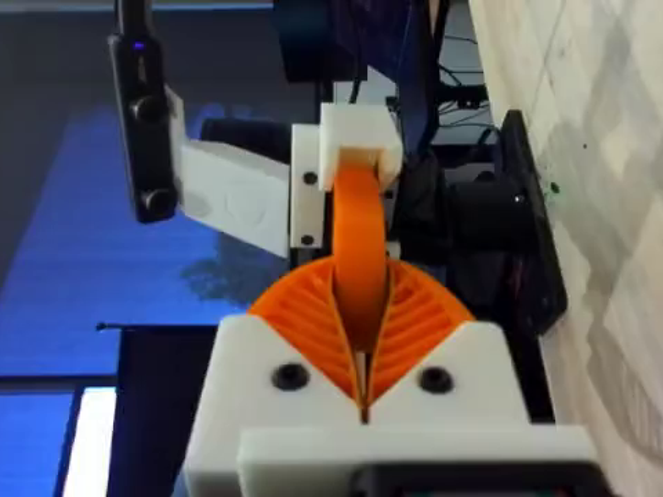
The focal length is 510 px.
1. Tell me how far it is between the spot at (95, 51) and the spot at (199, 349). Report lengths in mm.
Around 2279 millimeters.
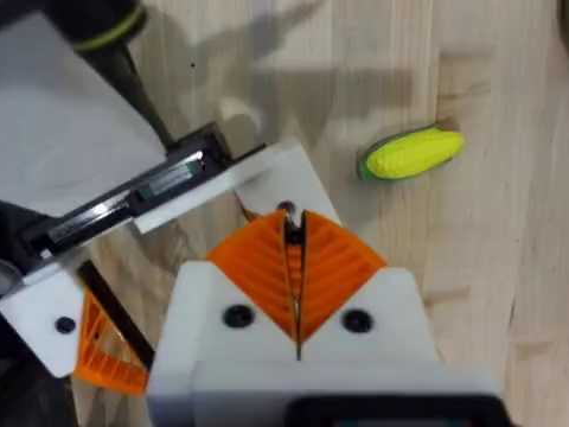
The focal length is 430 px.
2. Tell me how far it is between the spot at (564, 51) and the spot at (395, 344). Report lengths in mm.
Around 366 millimeters.
